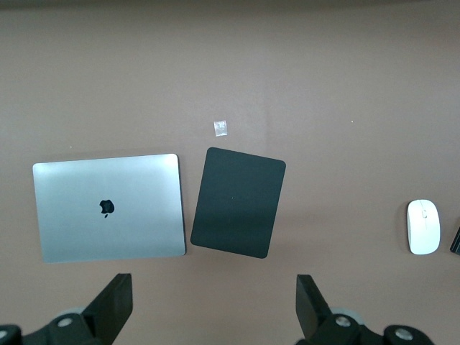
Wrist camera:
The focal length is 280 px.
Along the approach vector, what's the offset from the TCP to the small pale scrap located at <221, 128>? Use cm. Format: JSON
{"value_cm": 41.1}

